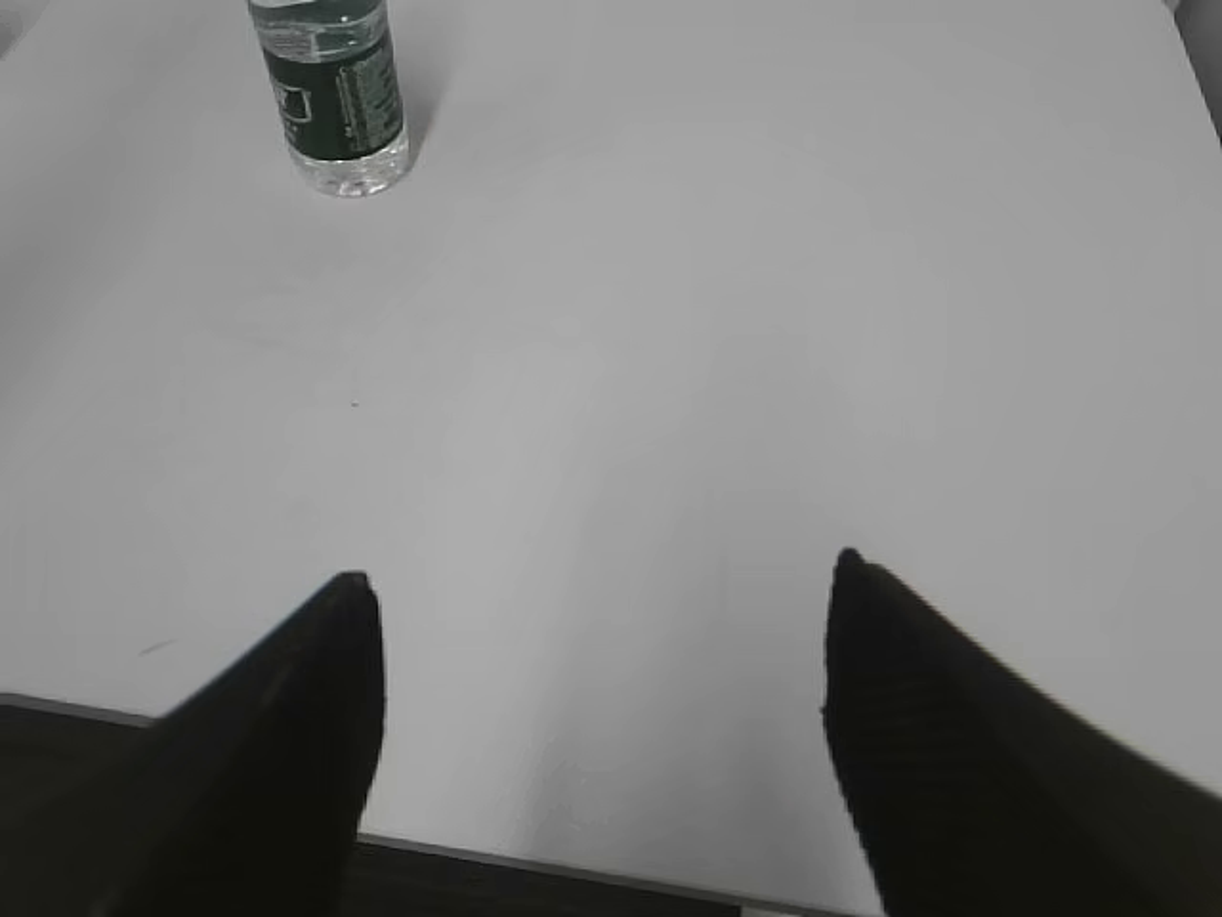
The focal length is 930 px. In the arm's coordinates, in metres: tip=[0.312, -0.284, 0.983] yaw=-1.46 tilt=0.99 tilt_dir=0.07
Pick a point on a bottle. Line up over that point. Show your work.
Bottle: pixel (337, 96)
Going straight down, the gripper lands at: (554, 865)
Error right in the picture ~ -0.103 m
Error up in the picture ~ 0.299 m
Picture right, in the arm's axes = (cos(yaw), sin(yaw)) = (cos(-1.46), sin(-1.46)) = (0.111, -0.994)
Picture up, in the arm's axes = (-sin(yaw), cos(yaw)) = (0.994, 0.111)
Move = error right * picture right + error up * picture up = -0.103 * (0.111, -0.994) + 0.299 * (0.994, 0.111) = (0.286, 0.136) m
New position = tip + move = (0.312, -0.284) + (0.286, 0.136) = (0.598, -0.148) m
Length of the move = sqrt(0.286**2 + 0.136**2) = 0.317 m
Lined up already (within 0.02 m)? 0.317 >= 0.02, so no
